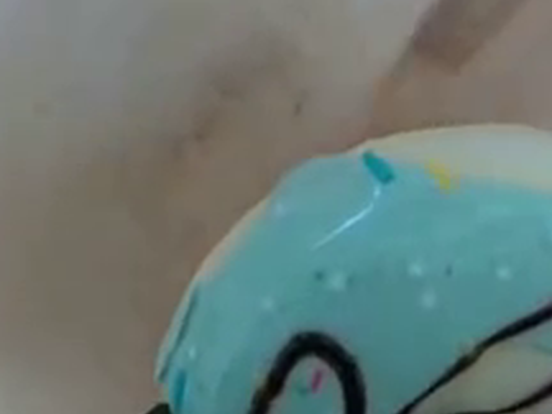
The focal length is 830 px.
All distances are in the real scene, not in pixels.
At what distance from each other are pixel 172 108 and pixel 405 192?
34mm

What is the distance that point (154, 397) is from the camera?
115mm

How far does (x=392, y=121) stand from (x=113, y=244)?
40 mm

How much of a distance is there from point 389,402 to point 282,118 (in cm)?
3.9

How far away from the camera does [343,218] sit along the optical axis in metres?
0.09

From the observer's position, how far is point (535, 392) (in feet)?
0.30

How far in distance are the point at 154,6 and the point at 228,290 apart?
37 mm

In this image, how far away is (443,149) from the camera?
9.4 centimetres

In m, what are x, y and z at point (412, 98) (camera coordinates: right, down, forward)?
(0.017, -0.013, 0.108)

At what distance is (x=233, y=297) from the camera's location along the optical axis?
91 millimetres

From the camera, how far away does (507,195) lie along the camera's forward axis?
90 mm

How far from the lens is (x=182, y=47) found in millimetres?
106

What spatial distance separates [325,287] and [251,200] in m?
0.03

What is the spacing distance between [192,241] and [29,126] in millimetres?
26

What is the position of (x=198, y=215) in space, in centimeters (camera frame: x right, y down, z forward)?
(-1.1, 0.1, 11.0)

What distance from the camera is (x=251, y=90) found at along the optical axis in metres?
0.11

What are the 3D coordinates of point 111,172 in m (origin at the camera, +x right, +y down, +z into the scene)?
(-0.022, -0.004, 0.109)

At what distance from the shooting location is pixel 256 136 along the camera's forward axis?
109 millimetres
